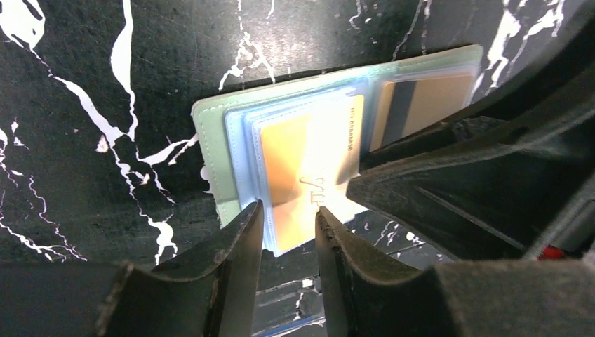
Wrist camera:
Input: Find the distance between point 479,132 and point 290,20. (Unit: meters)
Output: 0.098m
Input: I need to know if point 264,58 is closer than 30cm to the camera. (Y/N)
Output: Y
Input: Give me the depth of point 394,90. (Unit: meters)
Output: 0.156m
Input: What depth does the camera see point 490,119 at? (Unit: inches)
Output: 5.3in
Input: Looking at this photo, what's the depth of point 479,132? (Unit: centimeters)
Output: 13.7cm
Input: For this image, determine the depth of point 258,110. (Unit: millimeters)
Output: 135mm
